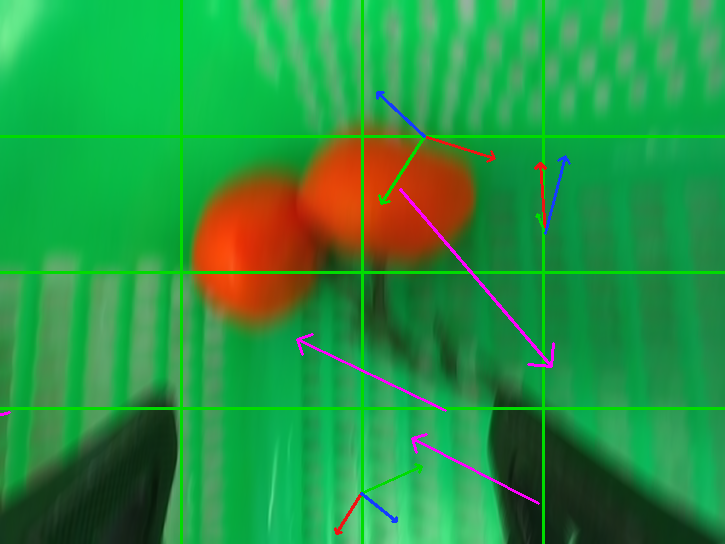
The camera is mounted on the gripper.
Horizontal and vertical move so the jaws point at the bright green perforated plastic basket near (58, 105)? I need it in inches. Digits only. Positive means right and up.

(-2.3, +2.0)

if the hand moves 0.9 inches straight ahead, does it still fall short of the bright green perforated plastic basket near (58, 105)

Yes

